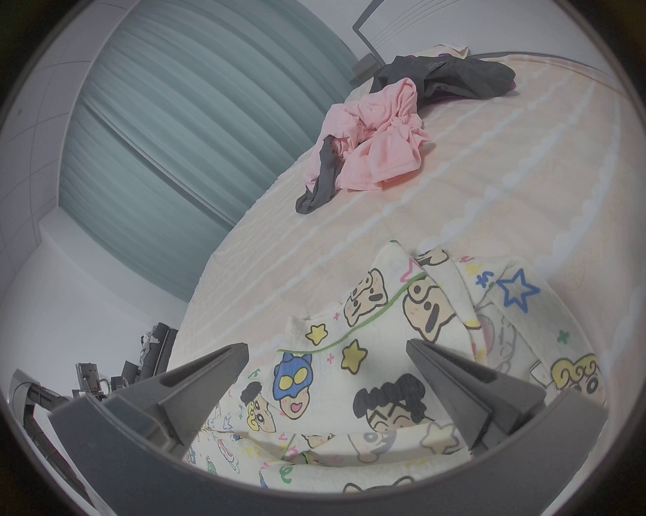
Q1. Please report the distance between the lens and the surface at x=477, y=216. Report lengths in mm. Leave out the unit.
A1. 118

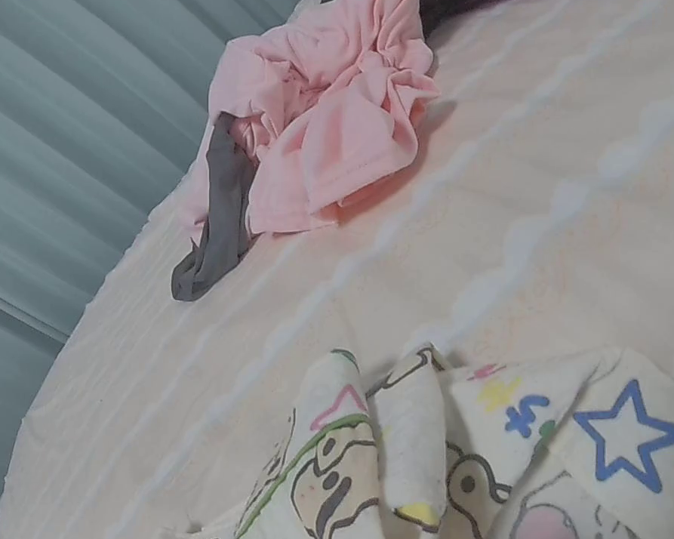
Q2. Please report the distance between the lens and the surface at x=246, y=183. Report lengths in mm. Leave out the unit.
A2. 351

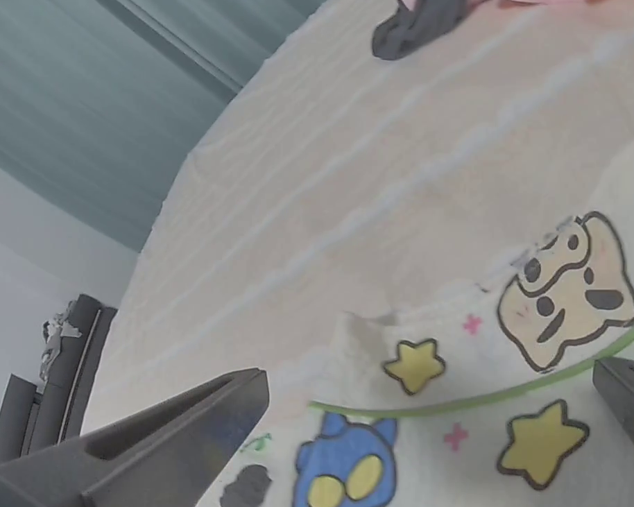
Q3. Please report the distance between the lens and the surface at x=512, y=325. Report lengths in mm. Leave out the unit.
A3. 104

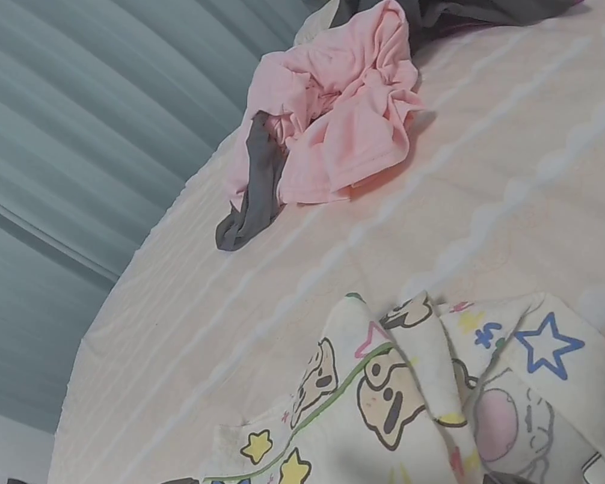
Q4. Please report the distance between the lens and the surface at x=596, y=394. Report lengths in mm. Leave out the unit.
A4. 72

